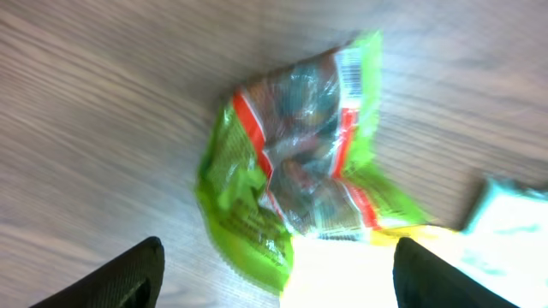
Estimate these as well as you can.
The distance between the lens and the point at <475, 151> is 21.0 cm.
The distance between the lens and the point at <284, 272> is 17.6 cm.
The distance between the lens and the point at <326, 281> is 24.7 cm.
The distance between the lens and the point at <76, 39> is 19.3 cm.
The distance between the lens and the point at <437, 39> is 18.9 cm.
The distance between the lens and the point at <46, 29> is 19.2 cm.
